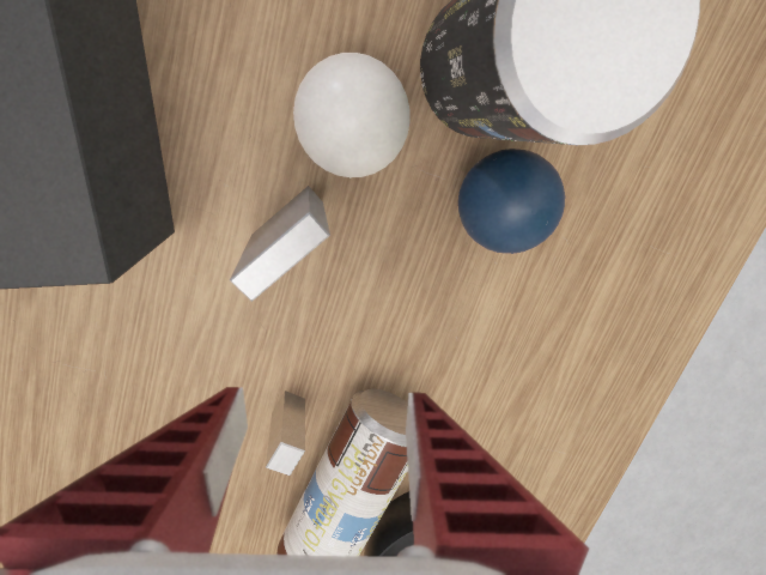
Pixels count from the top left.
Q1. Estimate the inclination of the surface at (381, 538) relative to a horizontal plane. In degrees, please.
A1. approximately 81 deg

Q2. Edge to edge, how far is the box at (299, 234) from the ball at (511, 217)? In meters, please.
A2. approximately 0.073 m

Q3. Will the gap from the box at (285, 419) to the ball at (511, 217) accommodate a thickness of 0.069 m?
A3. yes

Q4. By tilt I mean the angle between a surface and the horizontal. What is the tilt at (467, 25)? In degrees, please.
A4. approximately 90 deg

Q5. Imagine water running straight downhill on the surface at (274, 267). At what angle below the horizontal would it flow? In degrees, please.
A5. approximately 0 deg

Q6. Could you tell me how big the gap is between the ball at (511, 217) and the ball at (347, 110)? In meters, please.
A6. approximately 0.040 m

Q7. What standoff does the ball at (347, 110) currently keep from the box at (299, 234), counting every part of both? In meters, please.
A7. approximately 0.014 m

